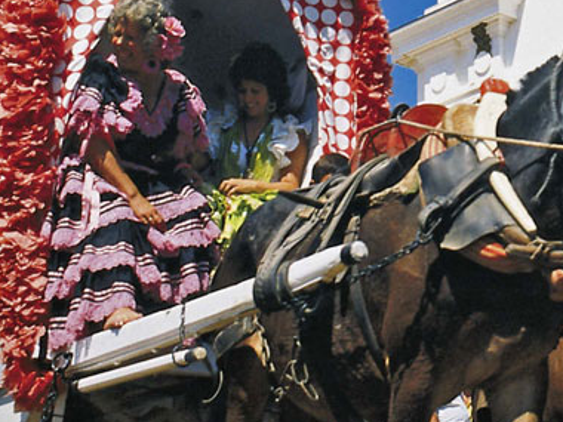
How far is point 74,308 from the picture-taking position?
4.84m

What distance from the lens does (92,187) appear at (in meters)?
5.02

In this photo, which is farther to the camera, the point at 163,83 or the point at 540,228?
the point at 163,83

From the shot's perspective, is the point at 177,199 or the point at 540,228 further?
the point at 177,199

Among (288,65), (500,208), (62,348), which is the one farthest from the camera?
(288,65)

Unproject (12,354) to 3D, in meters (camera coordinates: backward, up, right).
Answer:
(-4.68, -0.59, -1.10)

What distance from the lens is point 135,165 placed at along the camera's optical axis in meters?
5.40

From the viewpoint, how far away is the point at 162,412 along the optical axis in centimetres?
511

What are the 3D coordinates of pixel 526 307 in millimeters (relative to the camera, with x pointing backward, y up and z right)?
(-3706, -322, 820)

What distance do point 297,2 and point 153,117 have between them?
3.10 feet

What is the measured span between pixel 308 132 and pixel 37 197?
1504mm

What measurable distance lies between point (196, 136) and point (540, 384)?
2361 millimetres

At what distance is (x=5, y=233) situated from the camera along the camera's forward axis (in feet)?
15.8

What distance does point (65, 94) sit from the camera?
4959 mm

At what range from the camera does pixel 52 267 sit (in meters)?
4.99

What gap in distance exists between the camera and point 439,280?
3770 millimetres

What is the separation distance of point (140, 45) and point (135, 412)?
1659 millimetres

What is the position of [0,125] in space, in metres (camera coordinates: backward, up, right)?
(-4.85, 0.37, -1.20)

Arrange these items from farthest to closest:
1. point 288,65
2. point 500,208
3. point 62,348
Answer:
point 288,65 > point 62,348 > point 500,208

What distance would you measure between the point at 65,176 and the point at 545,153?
7.51ft

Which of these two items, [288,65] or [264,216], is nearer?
[264,216]

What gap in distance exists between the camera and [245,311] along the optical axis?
420 centimetres

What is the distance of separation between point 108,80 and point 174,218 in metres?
0.71
